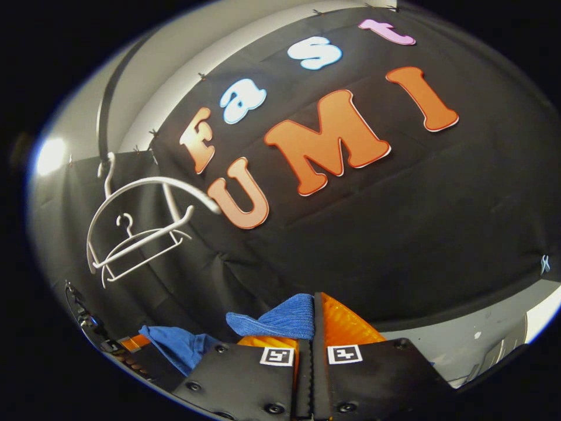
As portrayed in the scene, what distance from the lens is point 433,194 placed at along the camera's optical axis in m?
0.470

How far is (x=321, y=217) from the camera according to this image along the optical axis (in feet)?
2.227

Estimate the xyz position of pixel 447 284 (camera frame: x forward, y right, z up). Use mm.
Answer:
(536, 759, -394)

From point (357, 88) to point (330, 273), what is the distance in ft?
2.768

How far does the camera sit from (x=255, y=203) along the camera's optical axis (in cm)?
77.7

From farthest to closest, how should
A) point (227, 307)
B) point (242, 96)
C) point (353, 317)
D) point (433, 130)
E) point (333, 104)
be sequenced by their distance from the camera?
point (227, 307), point (242, 96), point (333, 104), point (433, 130), point (353, 317)

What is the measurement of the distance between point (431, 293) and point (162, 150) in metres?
1.730

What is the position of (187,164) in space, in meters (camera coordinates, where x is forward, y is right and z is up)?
(0.885, -0.504, 0.274)

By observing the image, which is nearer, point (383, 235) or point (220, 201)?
point (383, 235)

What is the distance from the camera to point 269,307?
1.040 meters

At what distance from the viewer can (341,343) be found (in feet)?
0.233

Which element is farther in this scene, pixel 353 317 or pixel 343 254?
pixel 343 254

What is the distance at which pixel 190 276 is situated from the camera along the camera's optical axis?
100.1 centimetres

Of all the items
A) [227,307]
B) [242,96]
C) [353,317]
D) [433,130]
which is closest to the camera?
[353,317]

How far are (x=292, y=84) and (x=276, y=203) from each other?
0.554 m

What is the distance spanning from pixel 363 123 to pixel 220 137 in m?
0.606

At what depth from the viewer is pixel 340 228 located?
0.660 meters

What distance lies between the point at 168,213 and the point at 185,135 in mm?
493

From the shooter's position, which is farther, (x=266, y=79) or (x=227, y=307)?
(x=227, y=307)

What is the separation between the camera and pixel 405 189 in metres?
0.514

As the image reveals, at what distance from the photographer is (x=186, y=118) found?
83.8 cm

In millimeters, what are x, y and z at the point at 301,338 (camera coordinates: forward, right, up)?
(78, 8, -78)

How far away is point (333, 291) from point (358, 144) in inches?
28.47
